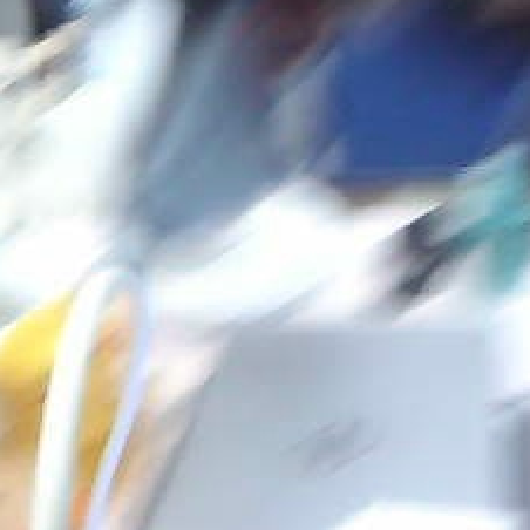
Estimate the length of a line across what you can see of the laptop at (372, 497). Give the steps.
Actual size: about 22.4 cm
Edges: (160, 493), (514, 501)
Size in pixels = sqrt((514 - 160)^2 + (501 - 493)^2) = 354 px
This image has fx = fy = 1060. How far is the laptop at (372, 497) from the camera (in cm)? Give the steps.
Distance from the camera = focal length * actual size / size in pixels = 1060 * 22.4 / 354 = 67.1 cm
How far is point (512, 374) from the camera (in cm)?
76.2
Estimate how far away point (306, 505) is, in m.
0.679
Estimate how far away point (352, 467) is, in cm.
70.3
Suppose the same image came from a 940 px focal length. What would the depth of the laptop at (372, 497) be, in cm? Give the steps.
Distance from the camera = focal length * actual size / size in pixels = 940 * 22.4 / 354 = 59.5 cm
